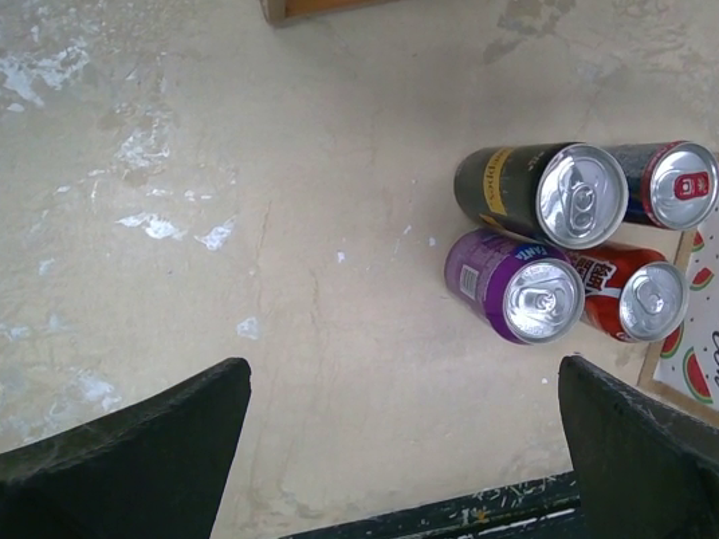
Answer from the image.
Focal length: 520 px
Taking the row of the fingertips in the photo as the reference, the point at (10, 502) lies below it.
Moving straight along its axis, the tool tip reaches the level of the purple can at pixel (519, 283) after 13 cm.
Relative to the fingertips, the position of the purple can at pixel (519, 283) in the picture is higher.
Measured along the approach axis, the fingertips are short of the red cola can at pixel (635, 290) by 14 cm.
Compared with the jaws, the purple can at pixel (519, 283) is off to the right.
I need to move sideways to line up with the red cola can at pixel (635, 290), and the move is 14 cm right.
